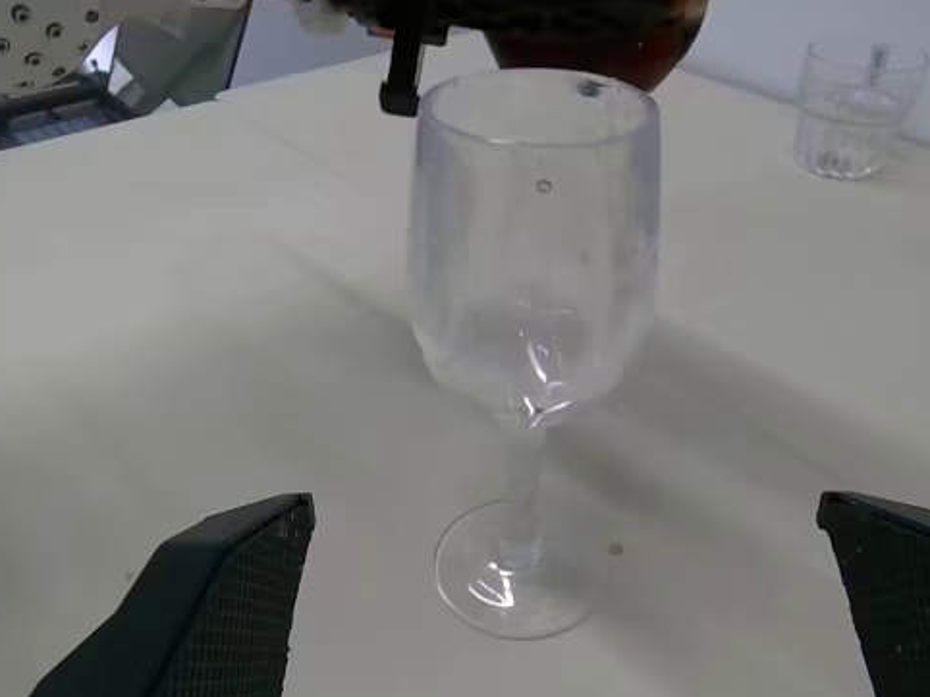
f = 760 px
[INFO] required jaw opening for the short tumbler (mm): 74
[INFO] distance from camera to the short tumbler (mm): 527
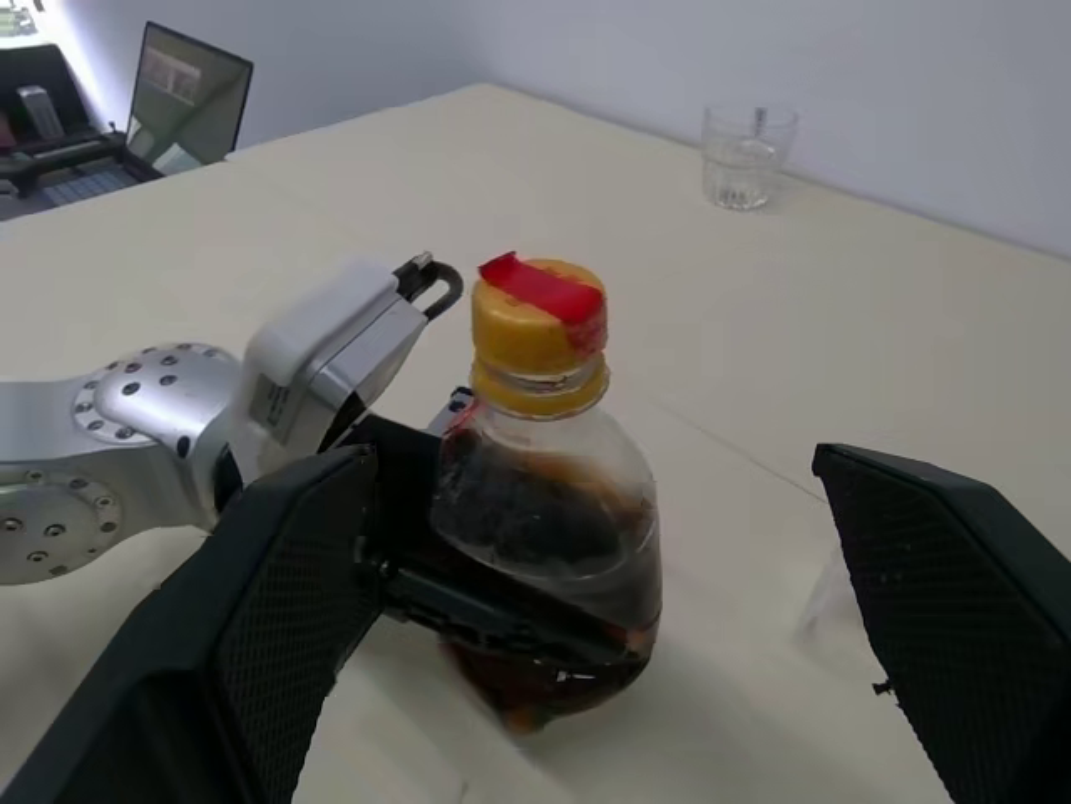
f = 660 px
[INFO] required jaw opening for the yellow cap (mm): 28
[INFO] distance from camera to the yellow cap (mm): 127
